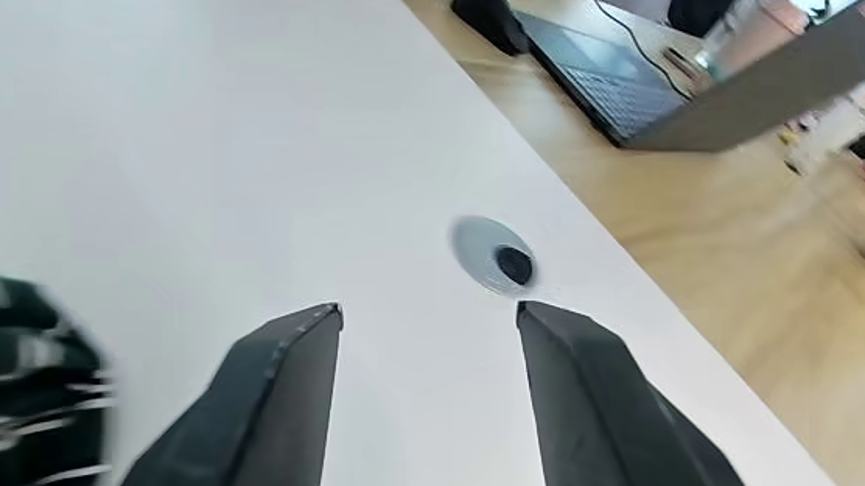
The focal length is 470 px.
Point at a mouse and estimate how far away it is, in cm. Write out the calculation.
Location: (489, 13)
Edge pixels: (481, 35), (508, 2)
Apparent size = √((508 − 481)² + (35 − 2)²) = 43 px
Physical size ≈ 4.5 cm
Depth = focal length × physical size / apparent size = 470 × 4.5 / 43 = 49.2 cm
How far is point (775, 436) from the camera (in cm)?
29.7
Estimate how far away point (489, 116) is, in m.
0.39
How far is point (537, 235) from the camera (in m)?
0.32
